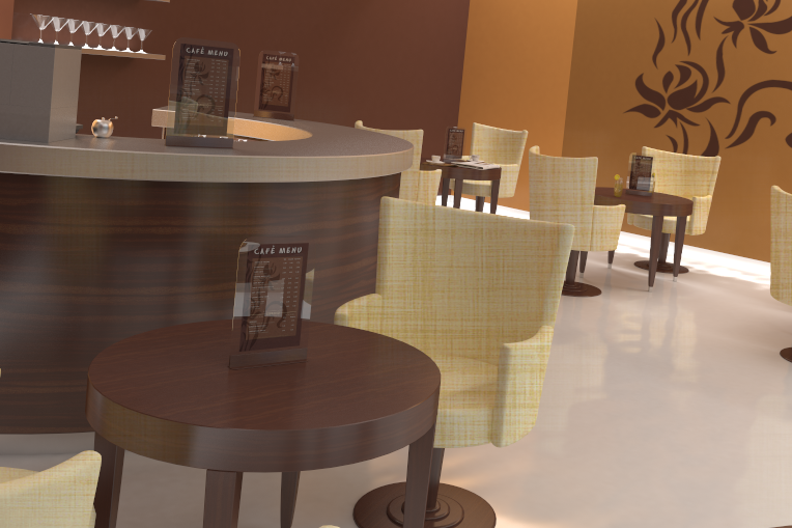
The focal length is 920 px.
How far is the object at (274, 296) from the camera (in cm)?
239.0
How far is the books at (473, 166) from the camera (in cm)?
826.7
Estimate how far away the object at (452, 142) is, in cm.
846.1
